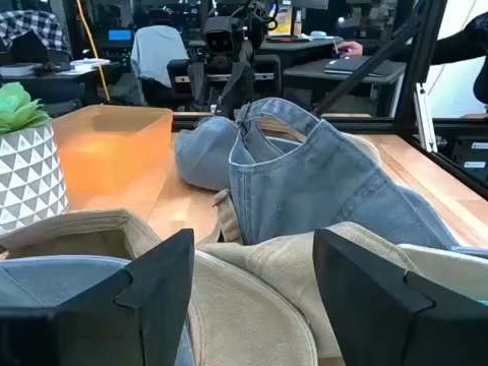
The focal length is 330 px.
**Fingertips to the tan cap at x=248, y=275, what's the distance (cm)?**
Something like 10.6 cm.

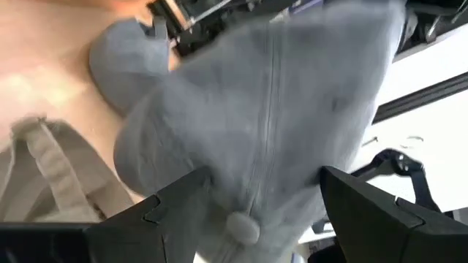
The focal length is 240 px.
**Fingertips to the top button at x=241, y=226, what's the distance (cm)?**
Something like 2.4 cm.

